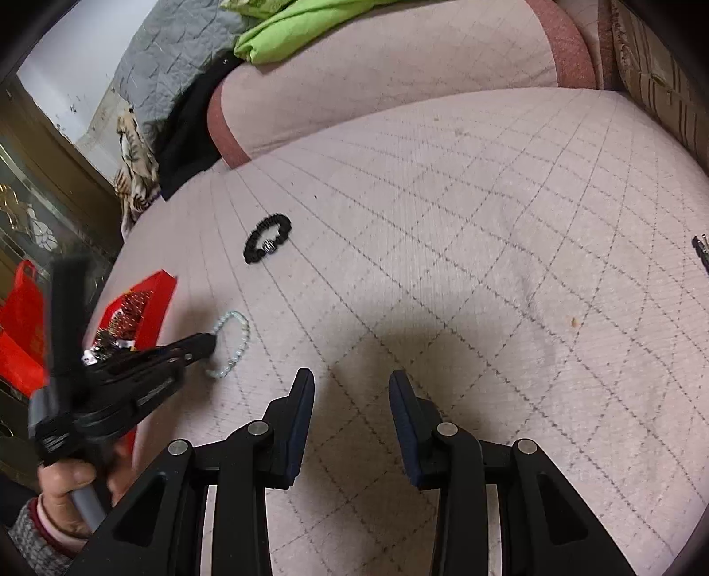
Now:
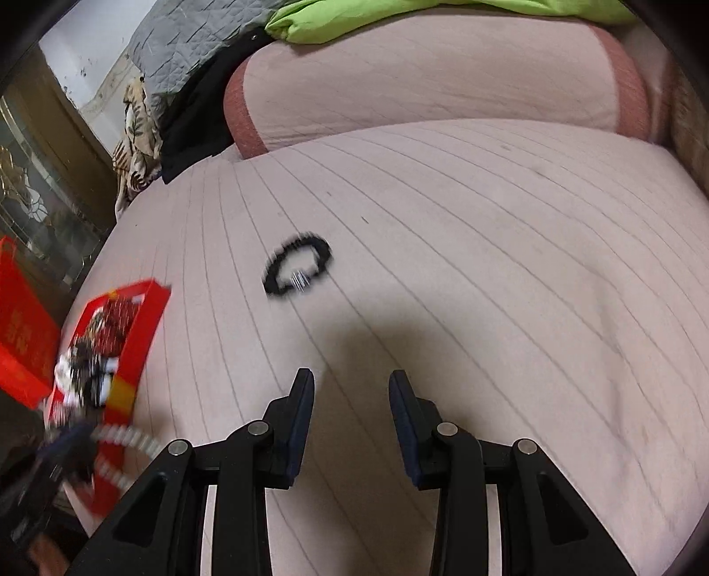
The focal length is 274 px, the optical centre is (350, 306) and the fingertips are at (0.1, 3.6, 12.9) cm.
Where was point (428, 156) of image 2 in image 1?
[370, 140]
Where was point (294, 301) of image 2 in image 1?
[265, 262]
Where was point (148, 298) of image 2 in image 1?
[159, 286]
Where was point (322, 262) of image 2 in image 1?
[285, 232]
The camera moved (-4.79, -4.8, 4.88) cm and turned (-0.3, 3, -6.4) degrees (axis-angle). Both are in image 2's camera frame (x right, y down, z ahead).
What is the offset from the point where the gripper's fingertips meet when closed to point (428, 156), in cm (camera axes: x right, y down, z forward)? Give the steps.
Same point in image 1: (370, 140)
Lens distortion: too large to triangulate
Depth: about 24.3 cm
Right of the camera: about 8.1 cm
Down from the camera: about -15.4 cm
Offset = (right, down, depth) - fingertips = (8.1, -15.4, 24.3) - (0.1, 3.6, 12.9) = (8.0, -19.0, 11.4) cm
Between the fingers? no
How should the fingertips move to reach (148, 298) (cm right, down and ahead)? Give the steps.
Same point in image 1: (159, 286)
Lens distortion: too large to triangulate
Depth: about 22.8 cm
Right of the camera: about -21.0 cm
Down from the camera: about -0.8 cm
Offset = (right, down, depth) - fingertips = (-21.0, -0.8, 22.8) - (0.1, 3.6, 12.9) = (-21.1, -4.4, 9.9) cm
Between the fingers? no
